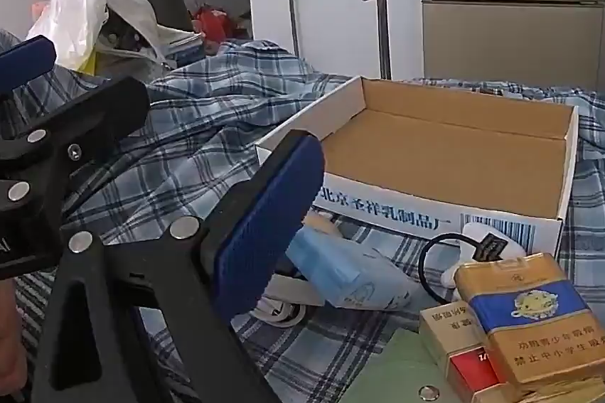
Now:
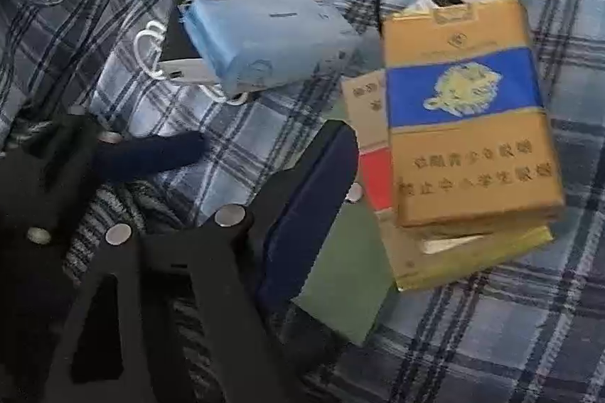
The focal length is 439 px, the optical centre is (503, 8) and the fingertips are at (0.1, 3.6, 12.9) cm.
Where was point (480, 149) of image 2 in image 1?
[559, 334]
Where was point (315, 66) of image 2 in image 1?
[391, 299]
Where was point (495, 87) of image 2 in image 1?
[555, 301]
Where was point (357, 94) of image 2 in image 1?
[436, 319]
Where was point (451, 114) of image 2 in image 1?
[532, 319]
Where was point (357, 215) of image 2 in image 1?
out of view
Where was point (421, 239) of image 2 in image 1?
[521, 402]
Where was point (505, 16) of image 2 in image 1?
[546, 264]
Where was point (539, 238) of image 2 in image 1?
[603, 392]
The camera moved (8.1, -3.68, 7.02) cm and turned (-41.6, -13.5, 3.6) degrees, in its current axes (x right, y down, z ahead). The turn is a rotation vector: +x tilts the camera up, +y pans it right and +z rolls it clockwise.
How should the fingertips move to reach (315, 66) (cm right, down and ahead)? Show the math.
Match in image 1: (391, 299)
Lens distortion: noticeable, but triangulation still works here
Corrected for the turn = (391, 299) rotated by (41.6, 13.5, -3.6) degrees = (516, -55)
Shift in x = 516 − 315 = 201 px
Pixels from centre = 516 − 503 = 13 px
Depth = (focal length × move right − pixels from centre × move ahead) ÷ shift = (439 × 8.1 − 13 × 7.02) ÷ 201 = (3555.9 − 91.26) ÷ 201 = 3464.64 ÷ 201 = 17.2 cm
Right of the camera ≈ -8.0 cm
Down from the camera ≈ 2.5 cm
Offset = (right, down, depth) − fingertips = (-8.0, 2.5, 17.2) − (0.1, 3.6, 12.9) = (-8.1, -1.1, 4.3) cm
Would closing now pinch that exact spot? no
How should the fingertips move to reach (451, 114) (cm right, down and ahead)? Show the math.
Match in image 1: (532, 319)
Lens distortion: noticeable, but triangulation still works here
Corrected for the turn = (532, 319) rotated by (41.6, 13.5, -3.6) degrees = (636, -42)
Shift in x = 636 − 451 = 185 px
Pixels from centre = 636 − 503 = 133 px
Depth = (focal length × move right − pixels from centre × move ahead) ÷ shift = (439 × 8.1 − 133 × 7.02) ÷ 185 = (3555.9 − 933.66) ÷ 185 = 2622.24 ÷ 185 = 14.2 cm
Right of the camera = (x − centre x) × depth ÷ focal length = (451 − 503) × 14.2 ÷ 439 = -1.7 cm
Down from the camera = (y − centre y) × depth ÷ focal length = (114 − 8) × 14.2 ÷ 439 = 3.4 cm
Offset = (right, down, depth) − fingertips = (-1.7, 3.4, 14.2) − (0.1, 3.6, 12.9) = (-1.8, -0.2, 1.3) cm
Would closing now pinch that exact spot? maybe
